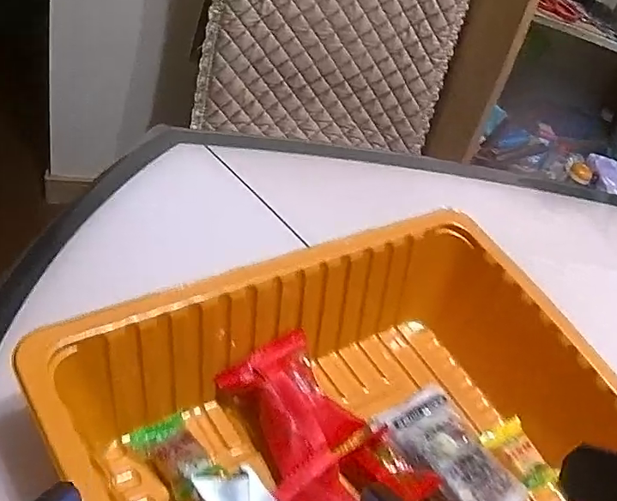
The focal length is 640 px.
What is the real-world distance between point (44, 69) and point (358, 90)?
1.255 m

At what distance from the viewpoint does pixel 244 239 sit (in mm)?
426

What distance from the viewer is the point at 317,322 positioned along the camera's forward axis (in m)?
0.345

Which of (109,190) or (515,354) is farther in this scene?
(109,190)

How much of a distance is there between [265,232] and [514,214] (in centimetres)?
23.5

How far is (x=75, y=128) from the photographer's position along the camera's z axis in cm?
140.6

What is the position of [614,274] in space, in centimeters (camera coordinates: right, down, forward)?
(27.2, 1.4, 52.2)

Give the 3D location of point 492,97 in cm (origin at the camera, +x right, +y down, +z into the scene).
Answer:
(30.5, -25.7, 101.2)

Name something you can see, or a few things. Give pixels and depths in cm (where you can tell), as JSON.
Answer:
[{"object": "orange ribbed tray", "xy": [325, 302], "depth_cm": 34.0}, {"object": "white table", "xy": [411, 199]}]

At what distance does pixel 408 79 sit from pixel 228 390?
0.921 meters

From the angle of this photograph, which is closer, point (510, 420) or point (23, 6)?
point (510, 420)

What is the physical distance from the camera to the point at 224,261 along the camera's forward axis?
1.336 ft

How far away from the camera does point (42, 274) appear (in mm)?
363

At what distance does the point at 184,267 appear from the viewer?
39.5 centimetres

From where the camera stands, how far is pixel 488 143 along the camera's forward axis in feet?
3.701

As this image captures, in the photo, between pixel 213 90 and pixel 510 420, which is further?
pixel 213 90

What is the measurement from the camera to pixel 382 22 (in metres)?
1.055

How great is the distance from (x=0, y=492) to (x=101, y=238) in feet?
0.607
